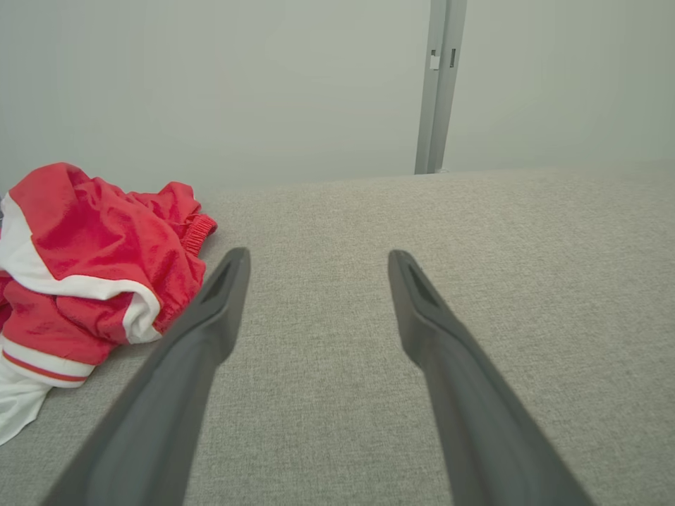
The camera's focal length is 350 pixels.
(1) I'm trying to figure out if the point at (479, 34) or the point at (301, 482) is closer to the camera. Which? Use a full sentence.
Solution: Out of the point at (479, 34) and the point at (301, 482), closest to the camera is the point at (301, 482).
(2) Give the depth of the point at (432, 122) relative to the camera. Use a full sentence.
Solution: From where the picture was taken, the point at (432, 122) is about 777 mm away.
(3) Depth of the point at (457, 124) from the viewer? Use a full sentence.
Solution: The point at (457, 124) sits 791 mm from the camera.
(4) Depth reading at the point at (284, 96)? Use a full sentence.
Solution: The range from the camera to the point at (284, 96) is 693 mm.
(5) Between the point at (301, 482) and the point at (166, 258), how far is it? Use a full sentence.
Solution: The distance from the point at (166, 258) to the point at (301, 482) is 167 mm.
